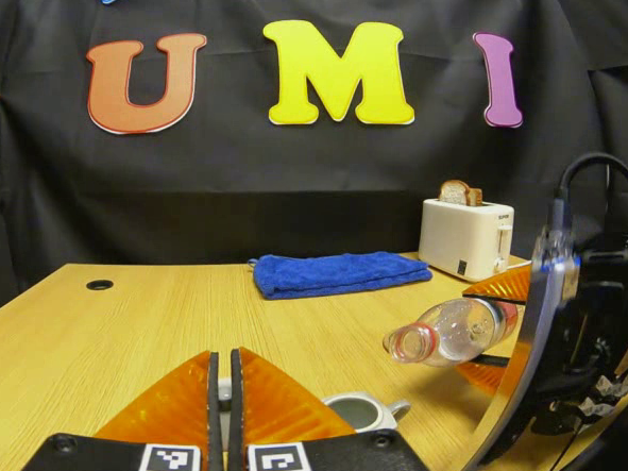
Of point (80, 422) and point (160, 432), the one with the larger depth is point (80, 422).
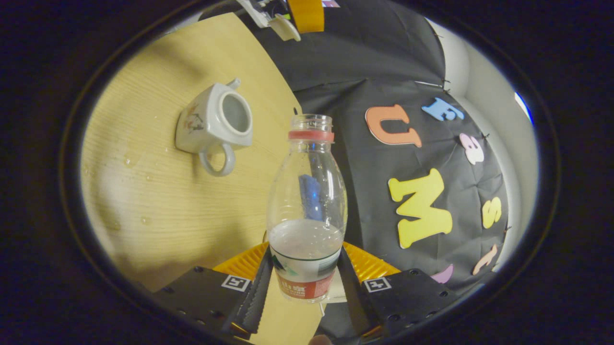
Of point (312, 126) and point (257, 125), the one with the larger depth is point (257, 125).
